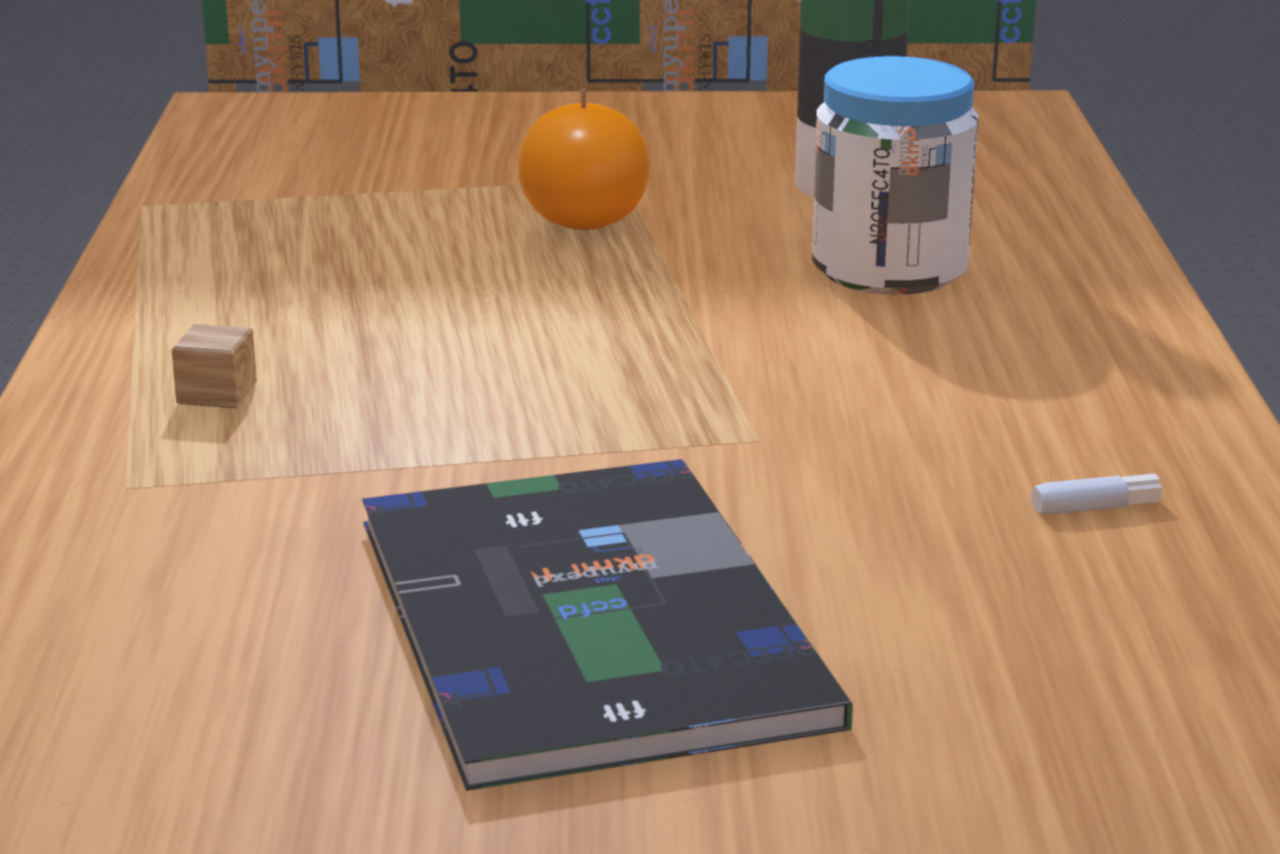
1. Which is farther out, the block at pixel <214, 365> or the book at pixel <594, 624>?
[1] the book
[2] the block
2
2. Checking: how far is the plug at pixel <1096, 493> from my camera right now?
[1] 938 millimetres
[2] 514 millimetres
1
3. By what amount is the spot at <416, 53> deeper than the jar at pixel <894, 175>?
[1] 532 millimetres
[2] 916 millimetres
1
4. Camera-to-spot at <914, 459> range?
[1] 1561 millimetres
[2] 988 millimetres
2
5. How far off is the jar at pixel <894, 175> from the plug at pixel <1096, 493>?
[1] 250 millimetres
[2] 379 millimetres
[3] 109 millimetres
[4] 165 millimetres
1
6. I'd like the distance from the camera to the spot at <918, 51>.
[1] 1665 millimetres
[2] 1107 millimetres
1
